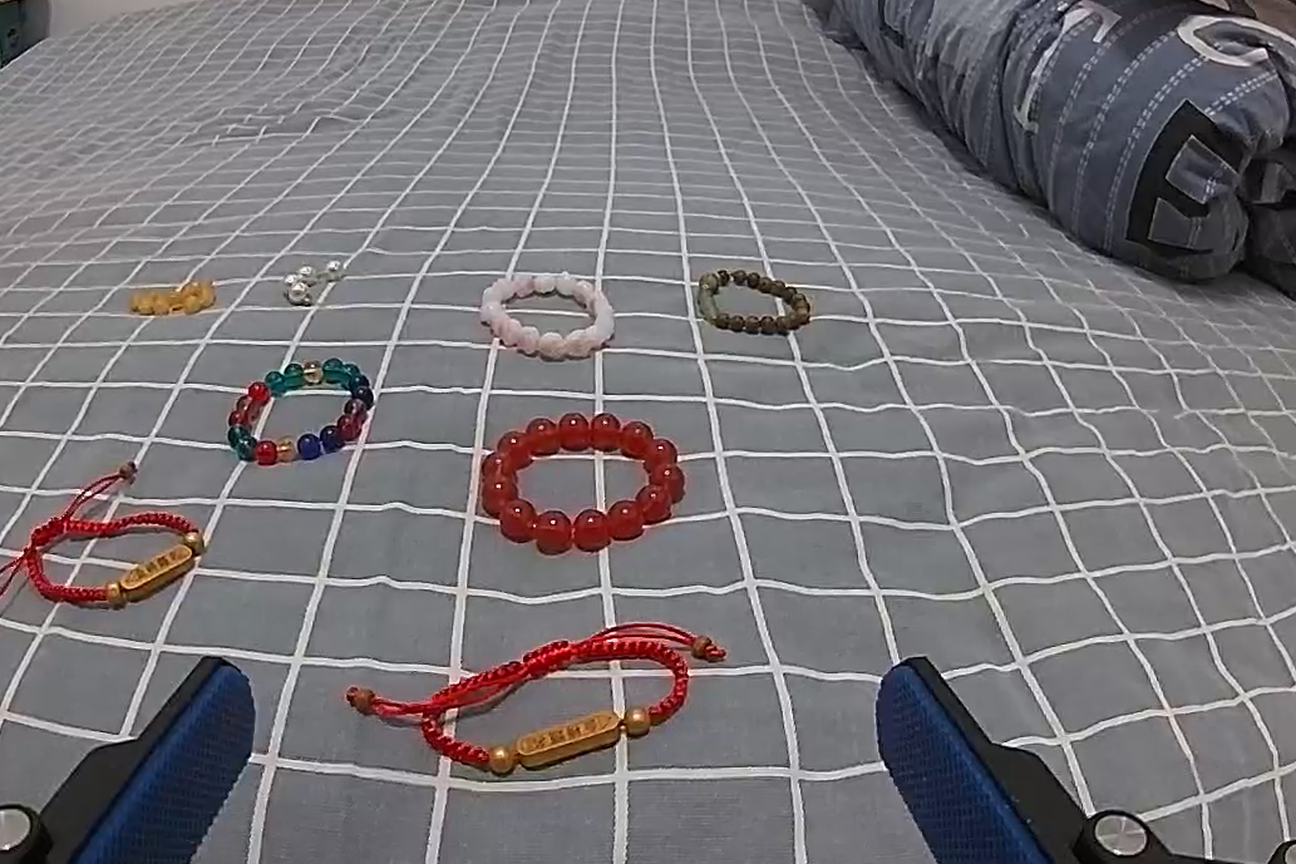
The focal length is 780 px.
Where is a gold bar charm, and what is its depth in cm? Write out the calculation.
Location: (590, 732)
Edges: (514, 757), (623, 722)
Apparent size = sqrt((623 - 514)**2 + (757 - 722)**2) = 114 px
Physical size ~ 3.2 cm
Depth = focal length * physical size / apparent size = 780 * 3.2 / 114 = 21.9 cm
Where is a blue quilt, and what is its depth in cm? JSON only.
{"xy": [1189, 138], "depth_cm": 39.5}
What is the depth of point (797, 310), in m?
0.403
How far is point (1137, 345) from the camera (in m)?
0.387
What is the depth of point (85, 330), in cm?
37.6
